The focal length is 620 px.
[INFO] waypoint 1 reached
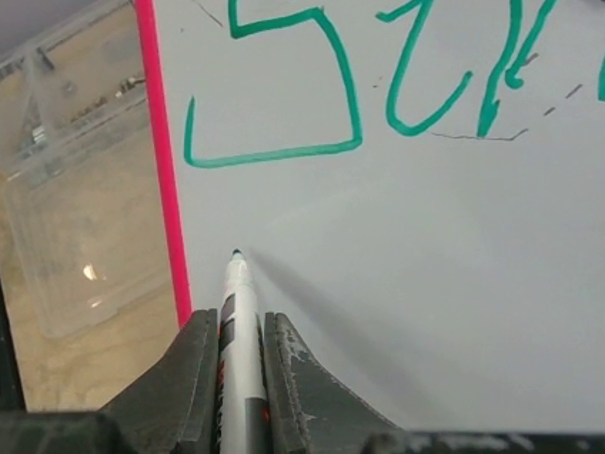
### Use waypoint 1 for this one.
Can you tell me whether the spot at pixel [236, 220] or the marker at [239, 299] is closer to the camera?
The marker at [239, 299].

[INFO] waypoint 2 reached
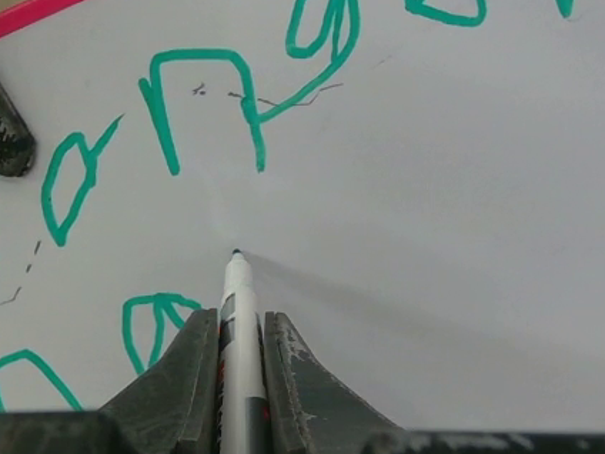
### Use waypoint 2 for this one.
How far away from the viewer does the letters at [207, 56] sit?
16.4 cm.

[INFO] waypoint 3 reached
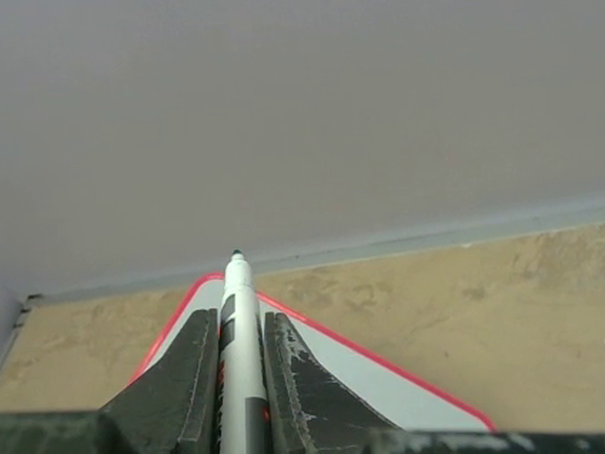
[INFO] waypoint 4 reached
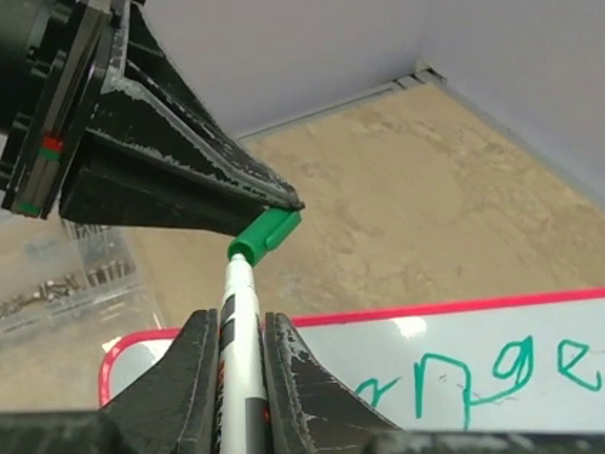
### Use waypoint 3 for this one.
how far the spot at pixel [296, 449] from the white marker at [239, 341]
5.6 cm.

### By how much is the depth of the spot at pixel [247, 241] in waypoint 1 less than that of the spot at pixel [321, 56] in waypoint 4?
62.0 cm.

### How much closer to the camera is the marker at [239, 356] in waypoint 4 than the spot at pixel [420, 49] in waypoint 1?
4.3 cm.

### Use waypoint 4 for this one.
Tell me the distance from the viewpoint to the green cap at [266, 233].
21.4 cm.

